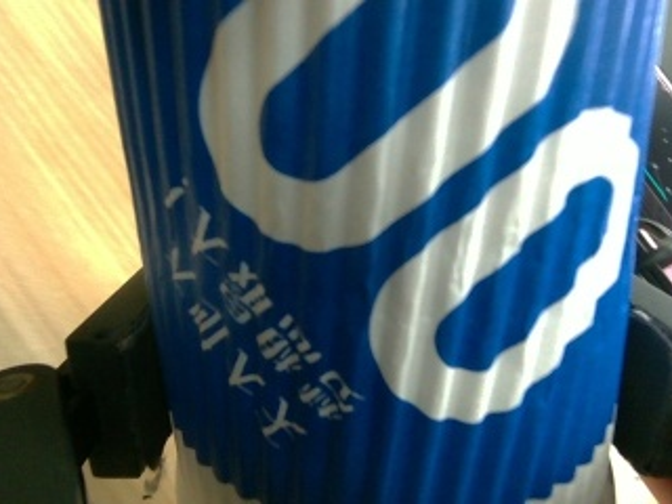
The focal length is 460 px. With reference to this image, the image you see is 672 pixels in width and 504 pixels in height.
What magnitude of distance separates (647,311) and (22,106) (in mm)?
175

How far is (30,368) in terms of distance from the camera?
6.3cm

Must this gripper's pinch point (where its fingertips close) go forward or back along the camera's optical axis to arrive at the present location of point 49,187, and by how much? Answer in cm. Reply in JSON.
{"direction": "forward", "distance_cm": 2.1}

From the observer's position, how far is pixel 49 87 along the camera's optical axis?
158 millimetres

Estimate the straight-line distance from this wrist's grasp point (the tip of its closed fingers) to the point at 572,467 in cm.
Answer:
6.2

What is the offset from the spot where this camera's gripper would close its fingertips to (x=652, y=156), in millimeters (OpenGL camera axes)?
(1110, 345, -1489)

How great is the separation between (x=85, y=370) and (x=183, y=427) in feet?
0.052

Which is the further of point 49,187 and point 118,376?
point 49,187

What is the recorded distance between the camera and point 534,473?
5.6 centimetres

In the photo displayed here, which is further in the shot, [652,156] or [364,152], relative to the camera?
[652,156]

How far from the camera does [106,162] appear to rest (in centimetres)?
15.7

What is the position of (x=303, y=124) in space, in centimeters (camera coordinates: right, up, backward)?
(-0.3, 1.2, -4.3)

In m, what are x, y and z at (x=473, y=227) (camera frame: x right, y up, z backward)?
(0.014, 0.002, -0.045)

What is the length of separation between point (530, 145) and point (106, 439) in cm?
6.9

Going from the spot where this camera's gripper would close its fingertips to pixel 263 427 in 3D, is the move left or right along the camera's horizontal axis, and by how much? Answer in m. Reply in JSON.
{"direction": "left", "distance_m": 0.018}

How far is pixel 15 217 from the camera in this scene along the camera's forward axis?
0.395ft

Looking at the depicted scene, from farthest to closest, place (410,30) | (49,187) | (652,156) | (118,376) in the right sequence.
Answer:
(652,156) > (49,187) > (118,376) > (410,30)

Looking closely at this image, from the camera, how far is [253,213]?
4.7 centimetres

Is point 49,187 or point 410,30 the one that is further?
point 49,187

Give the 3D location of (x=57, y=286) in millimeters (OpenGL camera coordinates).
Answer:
(-72, -9, -118)

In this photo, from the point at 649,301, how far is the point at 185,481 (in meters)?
0.078

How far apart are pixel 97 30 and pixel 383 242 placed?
21.7cm

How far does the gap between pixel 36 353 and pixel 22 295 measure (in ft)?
0.052

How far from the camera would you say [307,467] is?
5.4cm

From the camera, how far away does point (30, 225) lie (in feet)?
0.401

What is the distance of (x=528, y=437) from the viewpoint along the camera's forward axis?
0.054 m

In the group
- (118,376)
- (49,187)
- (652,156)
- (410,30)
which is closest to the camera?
(410,30)
